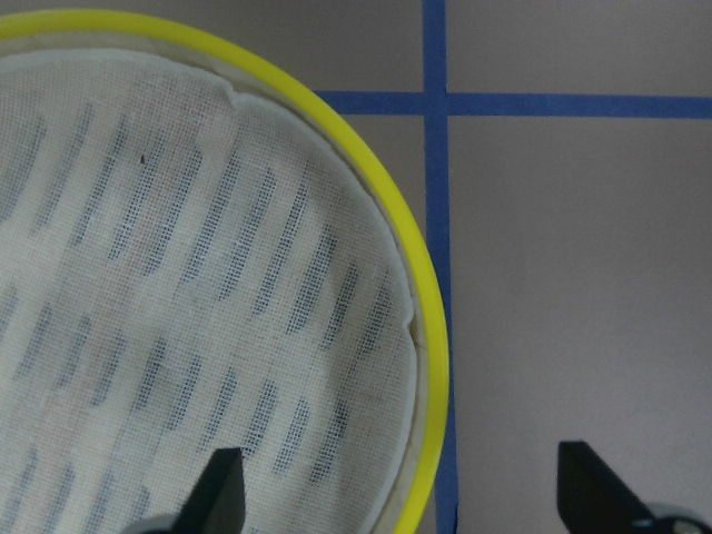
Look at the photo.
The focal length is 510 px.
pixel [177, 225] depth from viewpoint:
18.7cm
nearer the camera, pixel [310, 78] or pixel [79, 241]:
pixel [79, 241]
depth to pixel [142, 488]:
18.3cm
